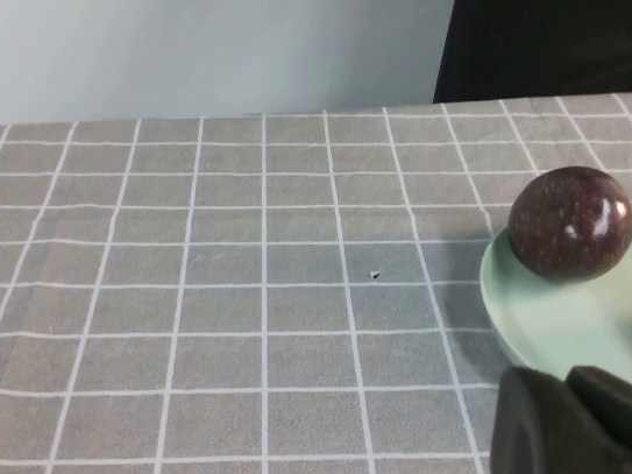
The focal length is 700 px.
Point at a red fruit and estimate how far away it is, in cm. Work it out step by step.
Position in the image: (569, 224)
Opposite edges: (571, 167), (571, 281)
Size in pixels = 281 - 167 = 114 px
True size ≈ 6.4 cm
Depth = focal length × true size / size in pixels = 700 × 6.4 / 114 = 39.3 cm
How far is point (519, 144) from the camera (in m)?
0.544
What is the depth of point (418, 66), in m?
0.879
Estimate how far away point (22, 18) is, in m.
0.765
